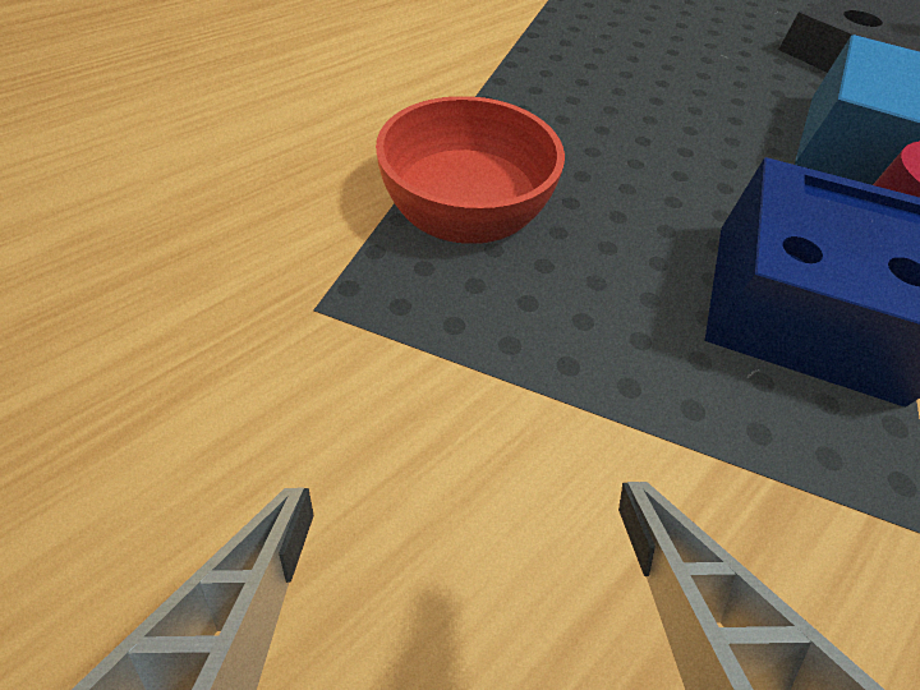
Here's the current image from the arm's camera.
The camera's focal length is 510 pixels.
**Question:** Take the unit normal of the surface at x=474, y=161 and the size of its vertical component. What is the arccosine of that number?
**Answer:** 0 deg

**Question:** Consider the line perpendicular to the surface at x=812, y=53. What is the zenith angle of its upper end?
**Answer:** 90 deg

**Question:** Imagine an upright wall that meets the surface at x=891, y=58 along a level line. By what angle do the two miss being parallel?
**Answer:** 90 deg

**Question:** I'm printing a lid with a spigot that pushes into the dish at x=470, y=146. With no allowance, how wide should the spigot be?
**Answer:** 0.07 m

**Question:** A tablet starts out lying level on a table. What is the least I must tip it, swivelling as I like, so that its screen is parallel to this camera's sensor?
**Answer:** 36 deg

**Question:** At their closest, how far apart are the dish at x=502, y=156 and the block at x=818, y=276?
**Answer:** 0.07 m

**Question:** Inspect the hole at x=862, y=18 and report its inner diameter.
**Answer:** 0.02 m

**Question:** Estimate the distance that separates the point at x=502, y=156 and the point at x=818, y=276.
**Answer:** 0.14 m

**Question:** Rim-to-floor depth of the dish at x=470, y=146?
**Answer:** 0.02 m

